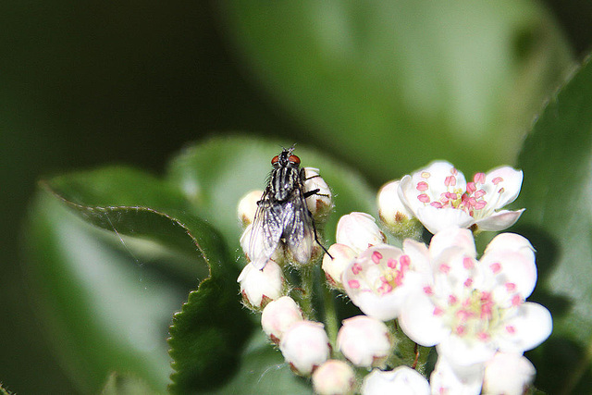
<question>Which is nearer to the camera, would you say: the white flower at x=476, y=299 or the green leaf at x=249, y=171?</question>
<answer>white flower</answer>
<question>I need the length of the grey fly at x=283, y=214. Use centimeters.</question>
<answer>1.1</answer>
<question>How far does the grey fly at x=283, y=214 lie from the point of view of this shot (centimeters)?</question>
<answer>8.6</answer>
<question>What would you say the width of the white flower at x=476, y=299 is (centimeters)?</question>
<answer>1.1</answer>
